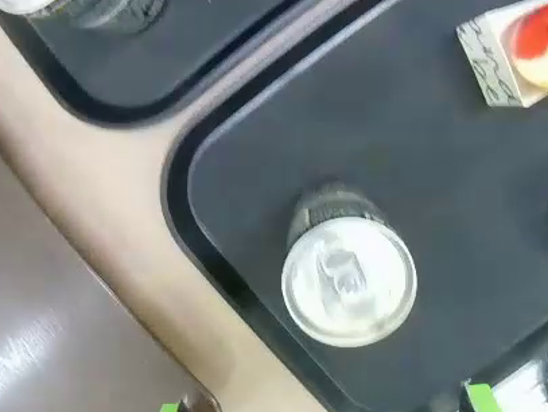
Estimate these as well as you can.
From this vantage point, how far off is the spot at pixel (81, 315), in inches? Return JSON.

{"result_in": 12.6}

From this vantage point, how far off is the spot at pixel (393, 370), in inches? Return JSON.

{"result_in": 12.5}

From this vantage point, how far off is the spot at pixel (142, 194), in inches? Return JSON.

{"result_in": 11.8}

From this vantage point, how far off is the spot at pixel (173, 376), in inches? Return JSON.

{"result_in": 12.8}

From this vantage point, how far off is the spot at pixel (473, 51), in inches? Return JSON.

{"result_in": 10.1}

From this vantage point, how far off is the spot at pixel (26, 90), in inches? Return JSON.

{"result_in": 11.4}

